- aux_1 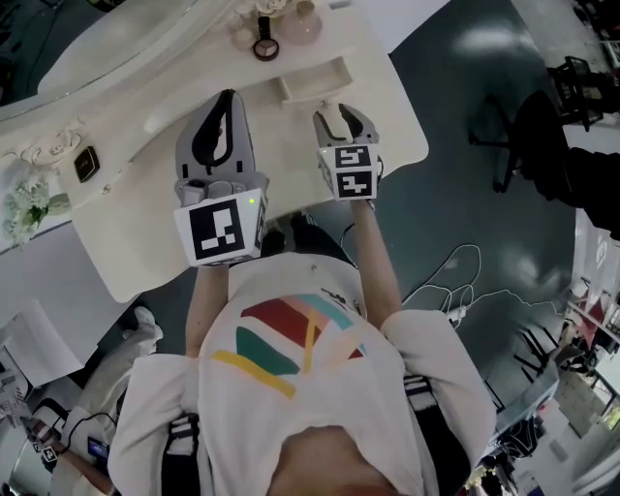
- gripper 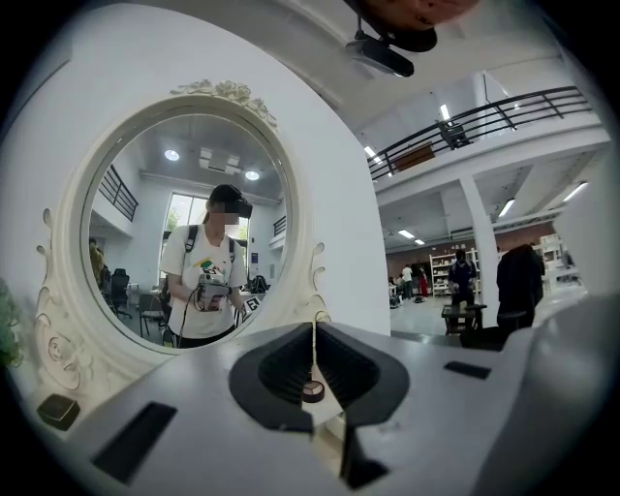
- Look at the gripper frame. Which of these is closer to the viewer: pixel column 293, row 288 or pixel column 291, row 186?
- pixel column 293, row 288
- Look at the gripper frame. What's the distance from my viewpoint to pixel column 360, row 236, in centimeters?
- 59 cm
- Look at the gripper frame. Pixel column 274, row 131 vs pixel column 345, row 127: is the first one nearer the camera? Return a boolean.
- true
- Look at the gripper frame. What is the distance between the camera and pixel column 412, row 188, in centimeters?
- 208 cm
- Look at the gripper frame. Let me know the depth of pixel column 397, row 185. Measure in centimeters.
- 226 cm
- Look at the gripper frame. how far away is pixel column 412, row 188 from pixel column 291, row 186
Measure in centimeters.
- 260 cm
